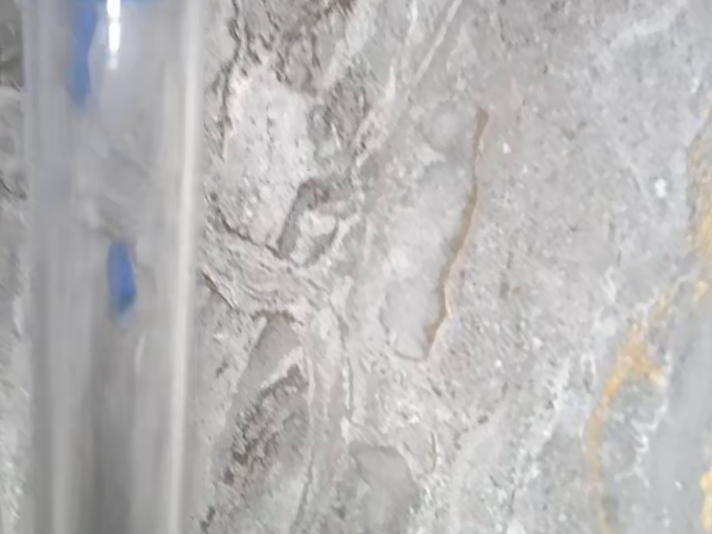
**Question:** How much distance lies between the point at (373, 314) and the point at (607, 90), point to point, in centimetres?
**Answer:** The distance from the point at (373, 314) to the point at (607, 90) is 8.0 cm.

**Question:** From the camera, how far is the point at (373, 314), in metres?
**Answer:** The range from the camera to the point at (373, 314) is 0.219 m.

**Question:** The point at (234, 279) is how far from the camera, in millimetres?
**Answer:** The point at (234, 279) sits 230 mm from the camera.

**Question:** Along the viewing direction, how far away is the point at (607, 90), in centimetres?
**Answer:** The camera sees the point at (607, 90) at a depth of 21.8 cm.

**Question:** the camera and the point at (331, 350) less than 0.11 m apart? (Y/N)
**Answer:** N

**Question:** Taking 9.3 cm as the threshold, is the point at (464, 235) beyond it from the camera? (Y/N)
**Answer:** Y

